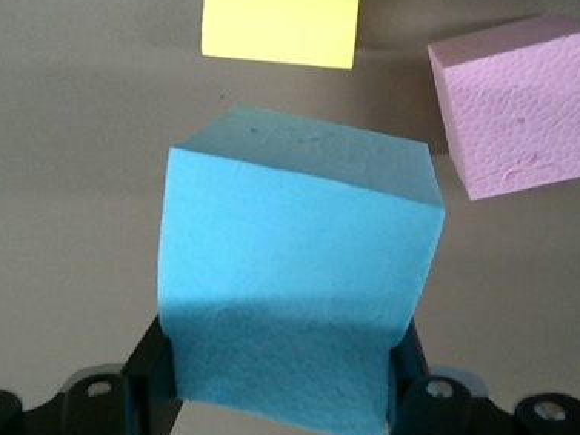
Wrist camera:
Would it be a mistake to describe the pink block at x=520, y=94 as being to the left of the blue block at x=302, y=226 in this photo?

yes

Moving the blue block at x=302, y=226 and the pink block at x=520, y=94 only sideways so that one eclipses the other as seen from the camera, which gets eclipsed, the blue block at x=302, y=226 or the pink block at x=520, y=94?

the pink block

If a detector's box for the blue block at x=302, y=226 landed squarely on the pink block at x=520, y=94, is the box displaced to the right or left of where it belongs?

right

